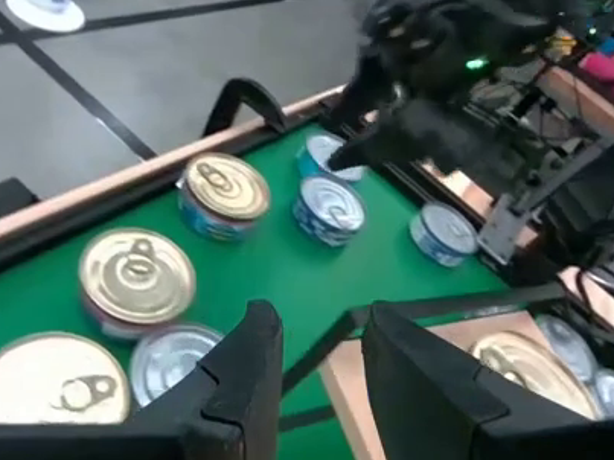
The surface at (x=303, y=31) — depth? Use cm.
=> The surface at (x=303, y=31) sits about 317.9 cm away.
Is the surface at (x=256, y=273) less than 30 cm away from where the picture was taken? Write 1 for yes and 0 for no.
=> 0
Order the surface at (x=221, y=440) and the surface at (x=582, y=238) by distance to the camera: which is closest?
=> The nearer one is the surface at (x=221, y=440).
what's the real distance the surface at (x=396, y=108) to the surface at (x=37, y=163)
Use cm.
=> Around 146.2 cm.
Is the surface at (x=37, y=163) or the surface at (x=340, y=47) the nearer one?
=> The surface at (x=37, y=163), it seems.
Please give distance of the surface at (x=303, y=31) from the surface at (x=256, y=273). Use cm.
=> Roughly 299.6 cm.
Guess how far the surface at (x=396, y=108) is from the lens. Use cm.
=> It's 36.9 cm away.
Estimate the distance that separates the surface at (x=582, y=238) and the surface at (x=221, y=440). Use cm.
=> My estimate is 65.5 cm.
